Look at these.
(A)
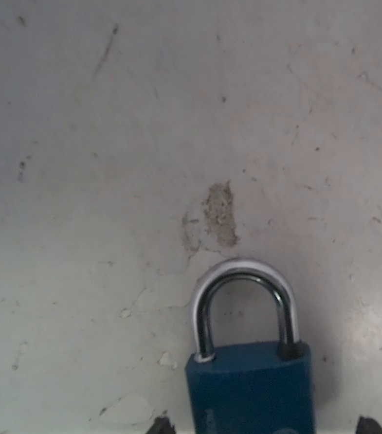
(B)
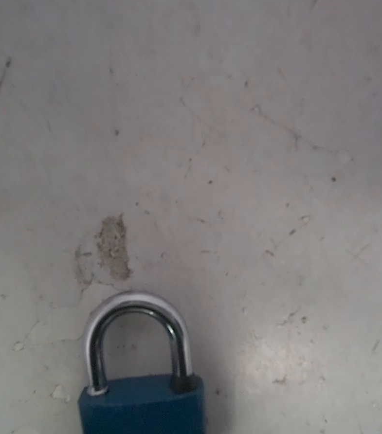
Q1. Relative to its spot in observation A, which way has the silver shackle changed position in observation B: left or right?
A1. Left

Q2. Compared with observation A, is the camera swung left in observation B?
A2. No

